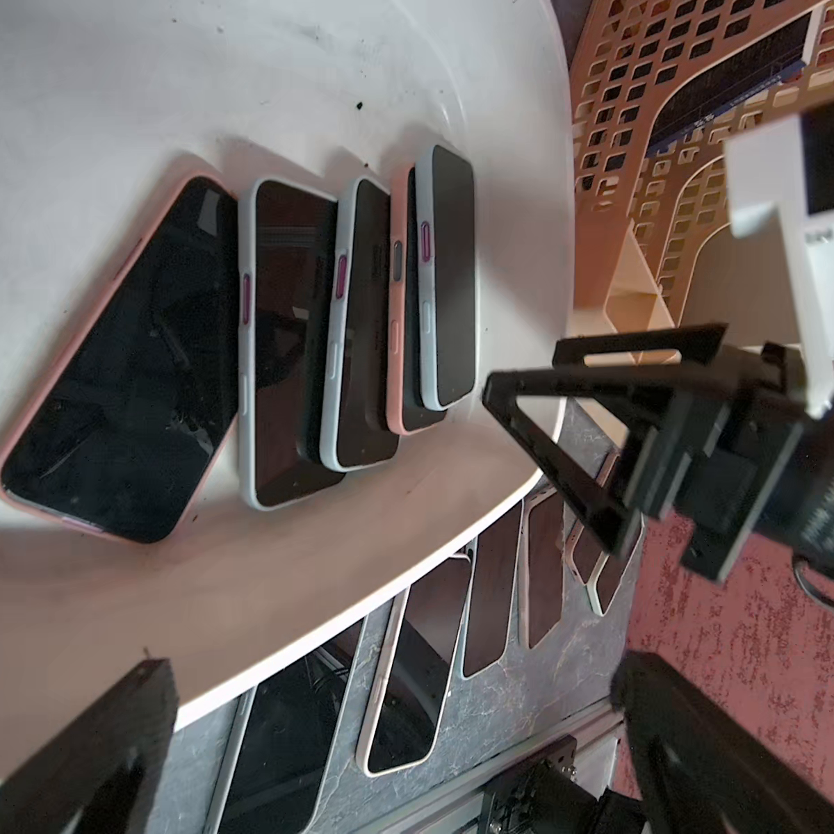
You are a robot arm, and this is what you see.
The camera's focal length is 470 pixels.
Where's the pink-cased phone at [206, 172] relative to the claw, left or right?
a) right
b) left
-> b)
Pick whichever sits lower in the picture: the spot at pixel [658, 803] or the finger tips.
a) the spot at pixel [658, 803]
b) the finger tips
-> a)
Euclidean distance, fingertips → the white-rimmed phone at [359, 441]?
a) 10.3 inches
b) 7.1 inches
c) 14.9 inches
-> b)
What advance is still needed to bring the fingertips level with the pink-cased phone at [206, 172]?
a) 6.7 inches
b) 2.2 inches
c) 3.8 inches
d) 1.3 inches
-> a)
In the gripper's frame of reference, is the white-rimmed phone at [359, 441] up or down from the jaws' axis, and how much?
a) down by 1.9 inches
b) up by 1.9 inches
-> a)
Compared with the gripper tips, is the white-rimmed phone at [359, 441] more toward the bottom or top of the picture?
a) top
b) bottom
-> a)
